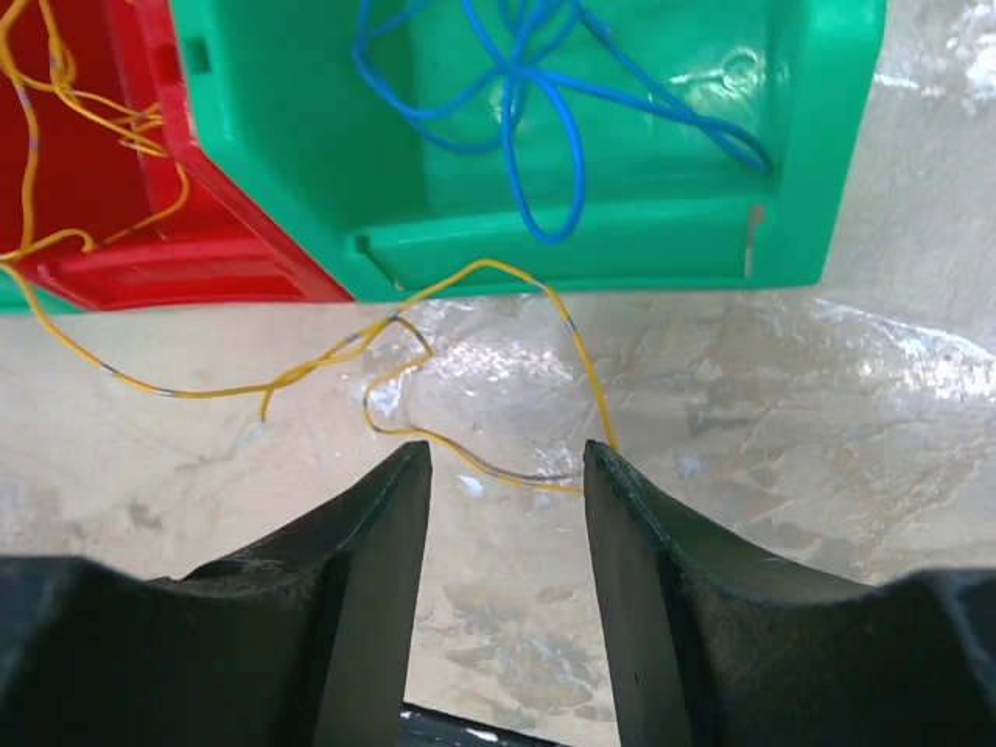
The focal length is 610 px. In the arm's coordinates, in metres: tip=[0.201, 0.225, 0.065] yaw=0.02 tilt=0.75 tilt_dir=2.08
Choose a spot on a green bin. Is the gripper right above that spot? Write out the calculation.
Green bin: at (392, 210)
Where the gripper would land: (571, 405)
Error right in the picture: about -0.042 m
Error up in the picture: about 0.059 m
Picture right, in the arm's axes = (cos(yaw), sin(yaw)) = (cos(0.02), sin(0.02)) = (1.000, 0.020)
Picture up, in the arm's axes = (-sin(yaw), cos(yaw)) = (-0.020, 1.000)
Move = error right * picture right + error up * picture up = -0.042 * (1.000, 0.020) + 0.059 * (-0.020, 1.000) = (-0.043, 0.058) m
Target = tip + move = (0.201, 0.225) + (-0.043, 0.058) = (0.158, 0.283) m
Distance to move = sqrt((-0.043)^2 + 0.058^2) = 0.072 m
Lined up (within 0.02 m)? 0.072 >= 0.02, so no
